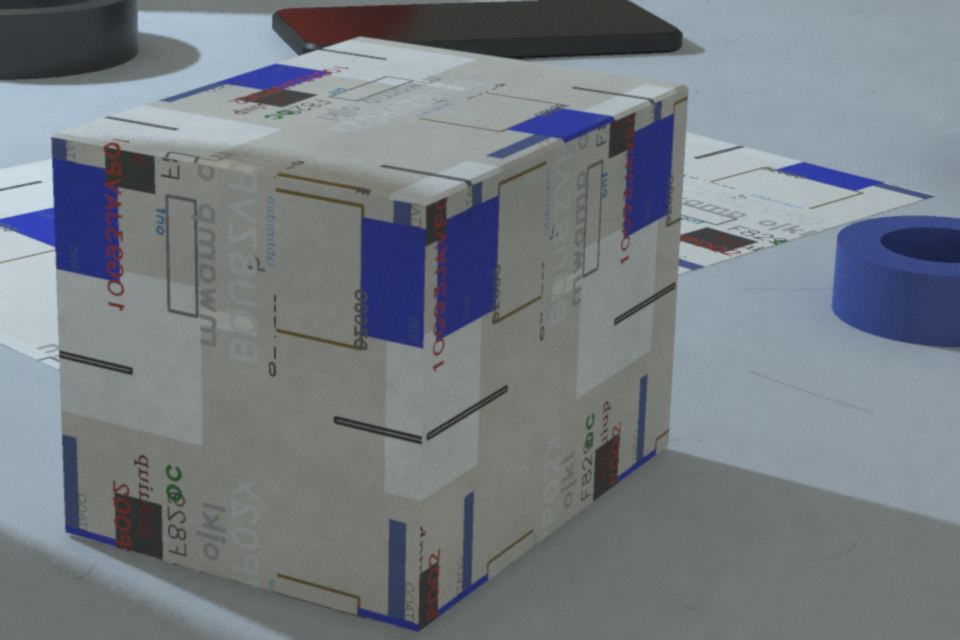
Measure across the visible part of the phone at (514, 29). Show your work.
Physical size ≈ 15.7 cm
Edge pixels: (280, 37), (672, 25)
Size in pixels = √((672 - 280)² + (37 - 25)²) = 392 px
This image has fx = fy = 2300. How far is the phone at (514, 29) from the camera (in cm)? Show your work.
Distance from the camera = focal length · physical size / size in pixels = 2300 · 15.7 / 392 = 92.1 cm
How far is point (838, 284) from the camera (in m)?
0.605
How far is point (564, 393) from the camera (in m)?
0.462
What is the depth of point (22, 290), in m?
0.609
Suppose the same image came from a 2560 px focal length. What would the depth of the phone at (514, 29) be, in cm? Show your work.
Distance from the camera = focal length · physical size / size in pixels = 2560 · 15.7 / 392 = 102.5 cm
